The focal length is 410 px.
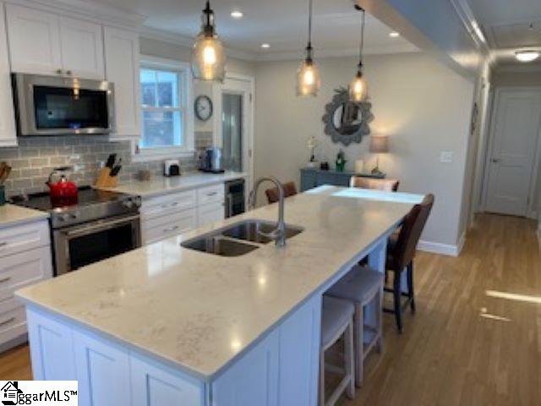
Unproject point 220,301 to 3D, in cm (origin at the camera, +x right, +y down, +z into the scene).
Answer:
(-18, 36, 149)

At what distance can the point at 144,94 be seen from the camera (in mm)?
4492

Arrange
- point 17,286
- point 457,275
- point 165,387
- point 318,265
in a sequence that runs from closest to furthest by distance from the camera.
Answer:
point 165,387, point 318,265, point 17,286, point 457,275

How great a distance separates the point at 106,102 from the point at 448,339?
330cm

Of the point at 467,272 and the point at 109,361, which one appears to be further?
the point at 467,272

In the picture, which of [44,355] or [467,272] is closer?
[44,355]

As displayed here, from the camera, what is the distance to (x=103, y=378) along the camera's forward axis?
1.38 metres

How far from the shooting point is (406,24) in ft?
7.10

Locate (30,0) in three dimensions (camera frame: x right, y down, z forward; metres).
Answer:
(-1.69, -1.42, 2.87)

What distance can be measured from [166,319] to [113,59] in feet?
9.53

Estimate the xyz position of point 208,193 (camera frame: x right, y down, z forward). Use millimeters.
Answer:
(-660, -103, 4336)

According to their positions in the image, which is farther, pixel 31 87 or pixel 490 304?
pixel 490 304

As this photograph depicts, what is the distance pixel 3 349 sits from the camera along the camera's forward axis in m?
2.75

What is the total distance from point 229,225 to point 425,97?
342 cm

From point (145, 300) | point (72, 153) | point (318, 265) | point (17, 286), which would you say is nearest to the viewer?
point (145, 300)

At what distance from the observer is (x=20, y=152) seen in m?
3.22

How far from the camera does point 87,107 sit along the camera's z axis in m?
3.33

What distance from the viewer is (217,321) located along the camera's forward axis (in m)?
1.34

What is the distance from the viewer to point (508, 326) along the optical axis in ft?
10.7

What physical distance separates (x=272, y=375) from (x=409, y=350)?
177 centimetres

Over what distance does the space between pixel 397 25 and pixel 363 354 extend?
1.97 metres

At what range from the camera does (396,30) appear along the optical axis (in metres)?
2.32

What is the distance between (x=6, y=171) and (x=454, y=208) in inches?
179
